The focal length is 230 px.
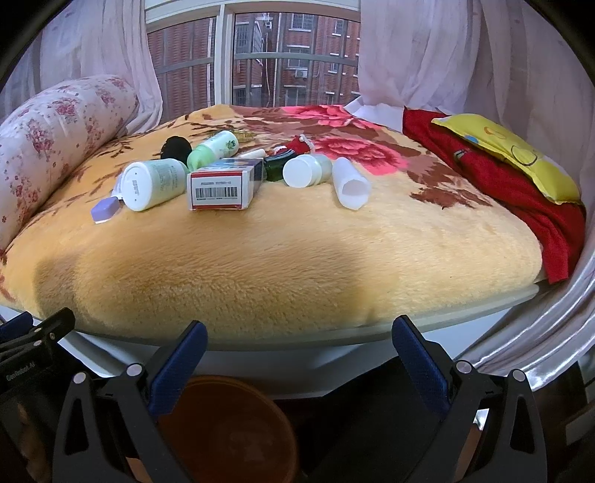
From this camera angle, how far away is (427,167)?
0.395m

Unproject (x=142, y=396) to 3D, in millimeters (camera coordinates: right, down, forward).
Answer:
(-50, 45, 50)

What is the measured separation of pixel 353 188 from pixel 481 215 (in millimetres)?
173

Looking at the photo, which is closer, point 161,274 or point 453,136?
point 161,274

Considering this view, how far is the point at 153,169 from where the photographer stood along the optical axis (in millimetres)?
164

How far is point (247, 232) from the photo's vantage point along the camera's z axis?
16.3 centimetres

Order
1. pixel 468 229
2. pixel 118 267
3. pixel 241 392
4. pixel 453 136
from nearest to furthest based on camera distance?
pixel 118 267, pixel 468 229, pixel 241 392, pixel 453 136

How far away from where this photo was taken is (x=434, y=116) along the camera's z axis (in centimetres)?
48.1

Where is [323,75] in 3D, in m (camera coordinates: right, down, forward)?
(0.088, -0.660, 0.629)

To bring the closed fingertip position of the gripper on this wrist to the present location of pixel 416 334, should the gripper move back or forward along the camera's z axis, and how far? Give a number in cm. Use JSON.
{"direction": "back", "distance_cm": 4.0}

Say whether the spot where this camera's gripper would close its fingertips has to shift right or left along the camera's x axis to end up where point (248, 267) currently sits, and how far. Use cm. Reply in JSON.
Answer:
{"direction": "left", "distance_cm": 3.4}

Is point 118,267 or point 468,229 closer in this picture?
point 118,267

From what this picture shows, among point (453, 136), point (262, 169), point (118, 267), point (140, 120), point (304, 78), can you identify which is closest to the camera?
point (118, 267)

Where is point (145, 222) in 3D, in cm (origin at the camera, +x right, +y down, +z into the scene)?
(-13.3, -3.1, 16.4)

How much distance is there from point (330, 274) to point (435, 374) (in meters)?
0.092

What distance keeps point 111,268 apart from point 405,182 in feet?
1.270

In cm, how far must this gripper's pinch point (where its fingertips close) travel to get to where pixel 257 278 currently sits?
3.8

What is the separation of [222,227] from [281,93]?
0.752m

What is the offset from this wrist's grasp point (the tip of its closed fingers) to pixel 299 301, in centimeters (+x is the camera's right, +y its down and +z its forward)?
(-0.1, -0.9, 1.2)

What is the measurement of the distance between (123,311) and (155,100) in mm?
744

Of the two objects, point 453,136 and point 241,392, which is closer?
point 241,392

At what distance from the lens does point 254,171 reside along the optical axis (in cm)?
19.0

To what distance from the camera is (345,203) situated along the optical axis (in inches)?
7.50

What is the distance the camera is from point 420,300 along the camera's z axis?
15.1 cm

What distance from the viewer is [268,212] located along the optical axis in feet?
0.603

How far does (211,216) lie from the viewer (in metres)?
0.170
